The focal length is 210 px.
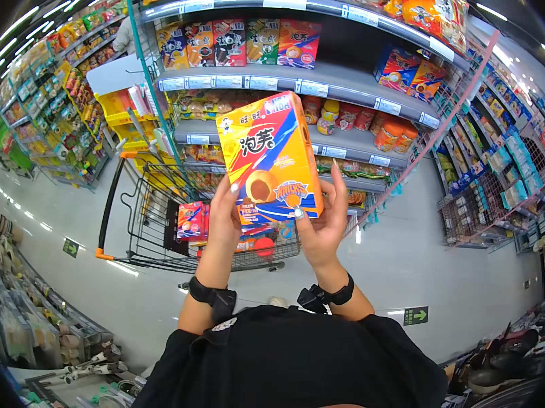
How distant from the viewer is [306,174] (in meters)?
0.244

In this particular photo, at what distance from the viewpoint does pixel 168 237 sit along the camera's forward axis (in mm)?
800

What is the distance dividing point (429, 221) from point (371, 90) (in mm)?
1716

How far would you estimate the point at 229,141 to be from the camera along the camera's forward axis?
0.272 m

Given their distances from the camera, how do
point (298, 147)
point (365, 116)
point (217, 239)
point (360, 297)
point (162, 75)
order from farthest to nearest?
point (365, 116), point (162, 75), point (360, 297), point (217, 239), point (298, 147)

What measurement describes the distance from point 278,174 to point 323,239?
10.0 centimetres

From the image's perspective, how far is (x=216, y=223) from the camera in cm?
28.8

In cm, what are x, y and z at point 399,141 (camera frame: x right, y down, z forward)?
(50.8, -25.1, 70.0)

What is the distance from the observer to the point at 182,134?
738 millimetres

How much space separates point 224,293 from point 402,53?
786 millimetres

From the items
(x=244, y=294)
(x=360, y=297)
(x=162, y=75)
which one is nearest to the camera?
(x=360, y=297)

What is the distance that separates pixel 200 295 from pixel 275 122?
0.938ft

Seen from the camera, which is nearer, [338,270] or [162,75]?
[338,270]

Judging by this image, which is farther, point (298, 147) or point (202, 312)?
point (202, 312)

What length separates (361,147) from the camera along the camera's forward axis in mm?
751

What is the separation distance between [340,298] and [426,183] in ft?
7.085

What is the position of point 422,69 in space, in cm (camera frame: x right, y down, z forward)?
(49.5, -44.5, 45.2)

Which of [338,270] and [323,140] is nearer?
[338,270]

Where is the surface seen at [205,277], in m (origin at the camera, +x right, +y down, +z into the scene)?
(-0.107, 0.119, 0.311)

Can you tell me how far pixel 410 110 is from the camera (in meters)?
0.518

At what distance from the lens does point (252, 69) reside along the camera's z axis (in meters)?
0.533

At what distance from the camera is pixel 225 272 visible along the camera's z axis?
0.331 metres

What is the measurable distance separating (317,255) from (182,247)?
0.771 meters
